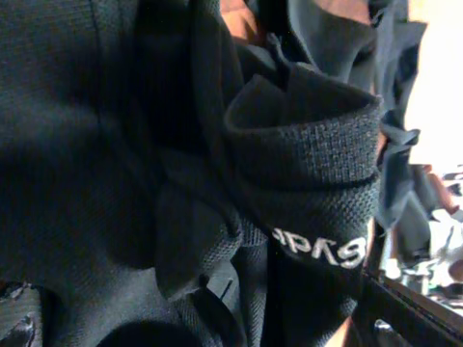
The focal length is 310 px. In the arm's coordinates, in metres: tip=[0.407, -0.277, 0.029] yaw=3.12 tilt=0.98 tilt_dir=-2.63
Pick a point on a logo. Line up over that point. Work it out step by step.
Logo: pixel (349, 256)
Going straight down, the gripper lands at: (132, 264)
Error right in the picture ≈ 0.018 m
Error up in the picture ≈ 0.011 m
Picture right, in the arm's axes = (cos(yaw), sin(yaw)) = (cos(3.12), sin(3.12)) = (-1.000, 0.022)
Picture up, in the arm's axes = (-sin(yaw), cos(yaw)) = (-0.022, -1.000)
Move = error right * picture right + error up * picture up = 0.018 * (-1.000, 0.022) + 0.011 * (-0.022, -1.000) = (-0.018, -0.011) m
New position = tip + move = (0.407, -0.277) + (-0.018, -0.011) = (0.389, -0.288) m
Length of the move = sqrt((-0.018)^2 + (-0.011)^2) = 0.021 m
Already lined up (within 0.02 m)? 0.021 >= 0.02, so no
